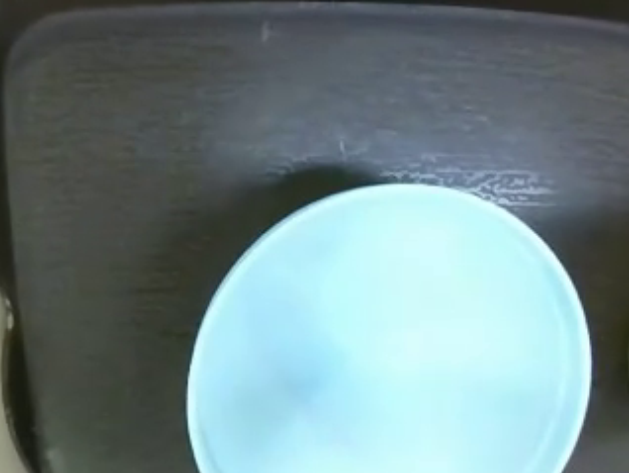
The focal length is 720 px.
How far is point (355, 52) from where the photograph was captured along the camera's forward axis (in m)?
0.227

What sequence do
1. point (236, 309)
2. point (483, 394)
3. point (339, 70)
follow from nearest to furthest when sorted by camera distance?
point (236, 309) < point (483, 394) < point (339, 70)

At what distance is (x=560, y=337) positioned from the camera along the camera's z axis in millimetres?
194

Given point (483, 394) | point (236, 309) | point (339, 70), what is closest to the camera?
point (236, 309)

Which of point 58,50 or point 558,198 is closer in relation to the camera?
point 58,50

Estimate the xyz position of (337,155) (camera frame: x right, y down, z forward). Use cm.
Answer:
(0.7, -2.6, 23.1)

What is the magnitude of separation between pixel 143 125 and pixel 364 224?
8.1 cm

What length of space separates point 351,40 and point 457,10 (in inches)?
1.52

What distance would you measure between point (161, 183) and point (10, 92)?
0.057 metres

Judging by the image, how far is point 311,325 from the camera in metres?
0.200

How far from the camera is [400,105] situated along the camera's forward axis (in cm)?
23.2

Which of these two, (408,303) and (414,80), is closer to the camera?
(408,303)

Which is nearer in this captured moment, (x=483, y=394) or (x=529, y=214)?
(x=483, y=394)

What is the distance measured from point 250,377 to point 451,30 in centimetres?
13.1

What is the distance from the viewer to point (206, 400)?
7.21 inches

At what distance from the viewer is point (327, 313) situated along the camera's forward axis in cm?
20.0

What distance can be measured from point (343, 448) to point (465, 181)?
0.321 ft

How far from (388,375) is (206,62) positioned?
111mm

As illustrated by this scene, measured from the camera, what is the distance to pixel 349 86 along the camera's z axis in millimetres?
229

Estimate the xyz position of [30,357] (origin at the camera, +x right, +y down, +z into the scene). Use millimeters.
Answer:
(-94, 39, 223)

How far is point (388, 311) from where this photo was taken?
0.661 ft

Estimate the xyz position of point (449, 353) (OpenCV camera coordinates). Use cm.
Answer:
(4.0, 3.3, 20.4)

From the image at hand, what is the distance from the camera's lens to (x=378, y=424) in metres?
0.205
